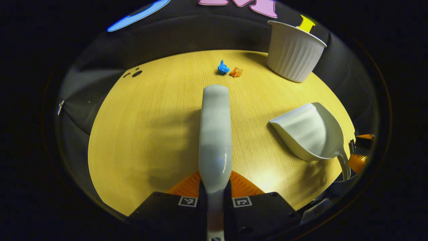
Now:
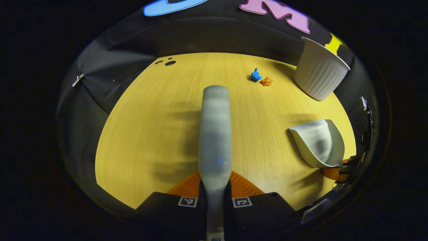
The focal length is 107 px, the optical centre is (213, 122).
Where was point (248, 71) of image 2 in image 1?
[215, 65]
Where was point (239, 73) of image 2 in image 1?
[206, 70]
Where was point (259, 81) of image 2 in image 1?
[228, 74]
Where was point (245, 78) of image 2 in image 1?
[212, 73]
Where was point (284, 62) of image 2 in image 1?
[255, 50]
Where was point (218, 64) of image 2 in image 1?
[183, 65]
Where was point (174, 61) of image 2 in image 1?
[141, 71]
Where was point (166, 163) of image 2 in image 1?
[142, 179]
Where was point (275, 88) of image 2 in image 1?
[246, 78]
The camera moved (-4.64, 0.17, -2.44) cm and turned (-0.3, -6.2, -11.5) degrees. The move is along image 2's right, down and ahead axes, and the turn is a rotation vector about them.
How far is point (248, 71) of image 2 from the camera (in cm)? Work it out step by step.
Same point in image 1: (215, 65)
Lens distortion: too large to triangulate
Estimated depth ≈ 35.5 cm
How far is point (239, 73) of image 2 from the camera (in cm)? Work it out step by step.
Same point in image 1: (206, 70)
Lens distortion: too large to triangulate
Estimated depth ≈ 34.3 cm
